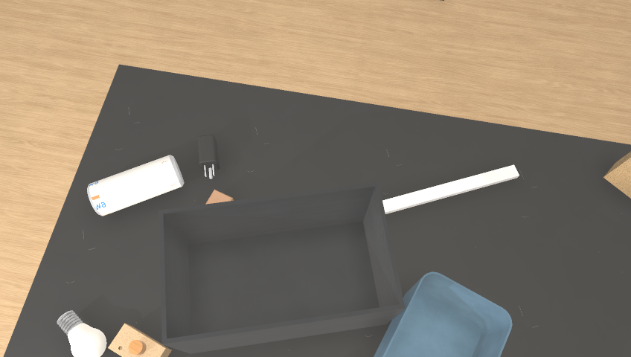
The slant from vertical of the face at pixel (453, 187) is 90°.
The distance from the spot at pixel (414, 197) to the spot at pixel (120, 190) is 0.450 m.
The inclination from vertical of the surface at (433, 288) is 0°.
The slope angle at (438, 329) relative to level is 0°.
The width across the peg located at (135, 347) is 0.018 m.
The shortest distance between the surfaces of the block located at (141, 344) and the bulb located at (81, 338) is 0.009 m.
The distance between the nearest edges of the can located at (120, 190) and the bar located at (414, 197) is 0.292 m.
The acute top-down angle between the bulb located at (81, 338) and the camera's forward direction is 50°.
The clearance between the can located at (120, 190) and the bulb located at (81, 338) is 0.141 m.
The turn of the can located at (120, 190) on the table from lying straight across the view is 23°.
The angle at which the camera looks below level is 67°.
